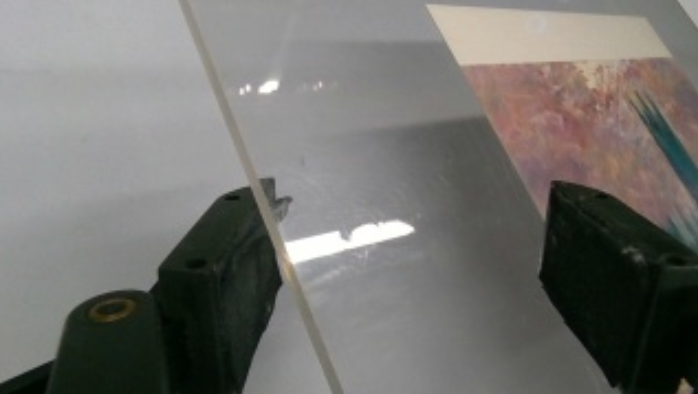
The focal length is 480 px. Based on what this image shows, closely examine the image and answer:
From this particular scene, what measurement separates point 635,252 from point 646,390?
0.02 meters

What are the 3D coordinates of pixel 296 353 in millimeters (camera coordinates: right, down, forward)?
(-14, 43, 130)

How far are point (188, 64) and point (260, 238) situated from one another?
0.280 ft

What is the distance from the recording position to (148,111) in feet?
0.46

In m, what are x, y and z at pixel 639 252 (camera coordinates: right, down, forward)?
(0.047, 0.009, 0.074)

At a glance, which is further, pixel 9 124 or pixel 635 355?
pixel 9 124

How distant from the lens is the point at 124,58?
5.63 inches

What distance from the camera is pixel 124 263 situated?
0.398 ft

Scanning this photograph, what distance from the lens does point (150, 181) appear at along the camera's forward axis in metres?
0.13

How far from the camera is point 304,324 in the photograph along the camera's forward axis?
0.13 m

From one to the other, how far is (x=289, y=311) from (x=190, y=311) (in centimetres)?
6.1

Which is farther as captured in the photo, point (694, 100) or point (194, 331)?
point (694, 100)

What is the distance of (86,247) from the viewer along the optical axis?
11.9 centimetres

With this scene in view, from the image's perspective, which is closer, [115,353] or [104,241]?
[115,353]

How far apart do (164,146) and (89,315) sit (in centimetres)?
7.6

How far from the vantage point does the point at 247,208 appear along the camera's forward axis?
9.3cm

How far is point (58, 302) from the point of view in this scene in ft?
0.37
